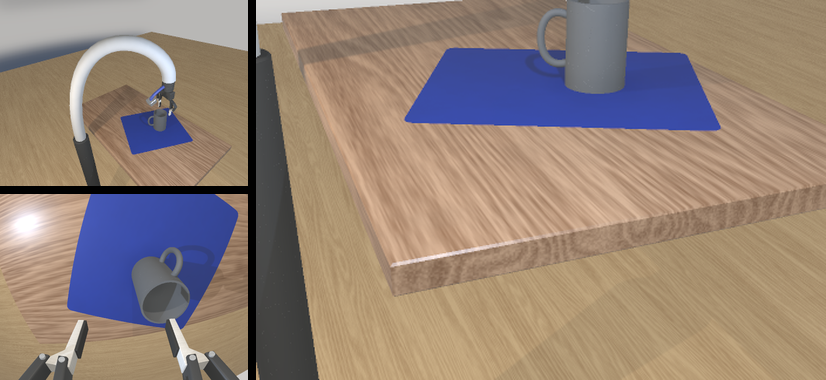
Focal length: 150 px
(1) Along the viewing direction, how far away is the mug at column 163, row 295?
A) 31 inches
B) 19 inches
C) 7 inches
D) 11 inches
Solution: D)
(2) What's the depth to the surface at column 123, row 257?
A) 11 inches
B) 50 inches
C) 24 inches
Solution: A)
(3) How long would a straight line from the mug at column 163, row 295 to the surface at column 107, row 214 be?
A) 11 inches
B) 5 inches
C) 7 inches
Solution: C)
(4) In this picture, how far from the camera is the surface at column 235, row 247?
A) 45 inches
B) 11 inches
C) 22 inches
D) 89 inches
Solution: B)
